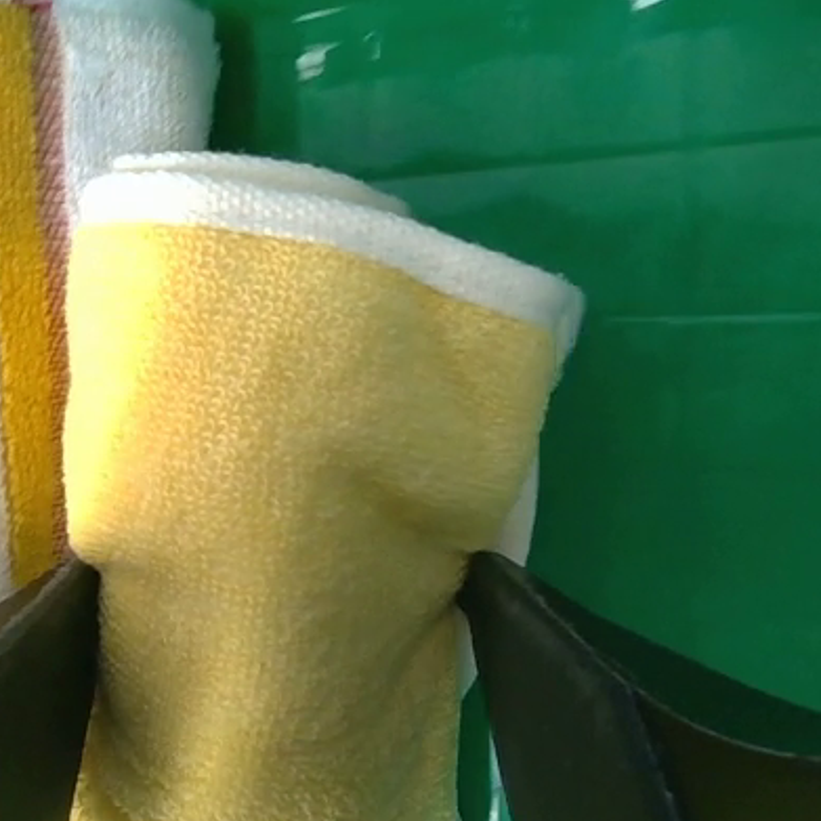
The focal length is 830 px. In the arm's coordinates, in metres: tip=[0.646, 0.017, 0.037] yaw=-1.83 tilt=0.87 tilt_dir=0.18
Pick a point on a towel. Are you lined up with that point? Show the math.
Towel: at (313, 379)
Going straight down, the gripper lands at: (286, 569)
Gap right in the picture ≈ 0.024 m
Gap up in the picture ≈ 0.034 m
Picture right, in the arm's axes = (cos(yaw), sin(yaw)) = (cos(-1.83), sin(-1.83)) = (-0.256, -0.967)
Picture up, in the arm's axes = (-sin(yaw), cos(yaw)) = (0.967, -0.256)
Move = gap right · picture right + gap up · picture up = 0.024 · (-0.256, -0.967) + 0.034 · (0.967, -0.256) = (0.027, -0.032) m
Goal = tip + move = (0.646, 0.017) + (0.027, -0.032) = (0.673, -0.015) m
Distance to move = √(0.027² + (-0.032)²) = 0.042 m
Lined up (within 0.02 m)? 0.042 ≥ 0.02, so no
